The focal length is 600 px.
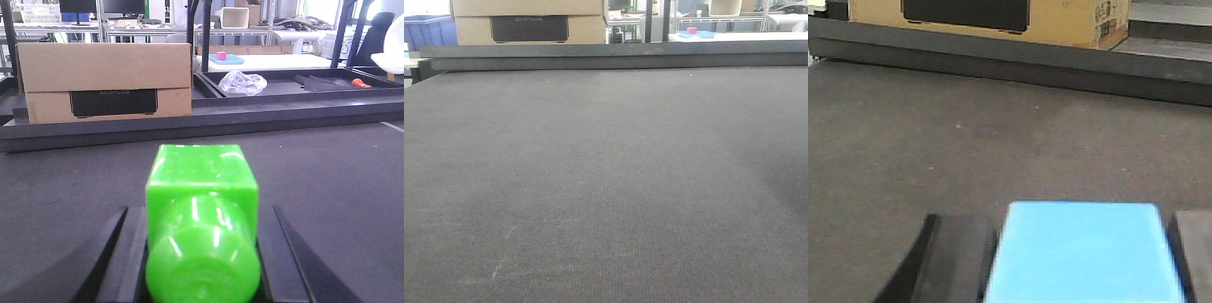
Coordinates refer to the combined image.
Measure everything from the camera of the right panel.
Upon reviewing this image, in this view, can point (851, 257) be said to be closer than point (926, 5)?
Yes

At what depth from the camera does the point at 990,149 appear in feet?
2.737

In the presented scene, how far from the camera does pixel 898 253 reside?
659mm

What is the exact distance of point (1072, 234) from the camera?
0.104 m

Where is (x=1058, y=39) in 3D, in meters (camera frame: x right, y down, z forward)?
(0.077, -0.183, 0.972)

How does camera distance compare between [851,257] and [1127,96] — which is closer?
[851,257]

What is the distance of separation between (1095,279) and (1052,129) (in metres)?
0.781

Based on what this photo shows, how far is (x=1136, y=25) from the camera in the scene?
45.21 inches

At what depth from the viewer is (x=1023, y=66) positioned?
99.8 centimetres

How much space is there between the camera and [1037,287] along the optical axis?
91mm

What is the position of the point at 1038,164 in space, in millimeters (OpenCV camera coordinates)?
(37, 17, 793)

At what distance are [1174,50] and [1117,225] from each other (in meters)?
1.035

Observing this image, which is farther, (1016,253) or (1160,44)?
(1160,44)

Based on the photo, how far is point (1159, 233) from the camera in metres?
0.103

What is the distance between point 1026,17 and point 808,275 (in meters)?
0.527

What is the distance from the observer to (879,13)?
3.557ft

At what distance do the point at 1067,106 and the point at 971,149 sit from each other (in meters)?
0.181

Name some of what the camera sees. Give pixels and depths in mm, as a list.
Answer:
- blue block (1082, 267): 95 mm
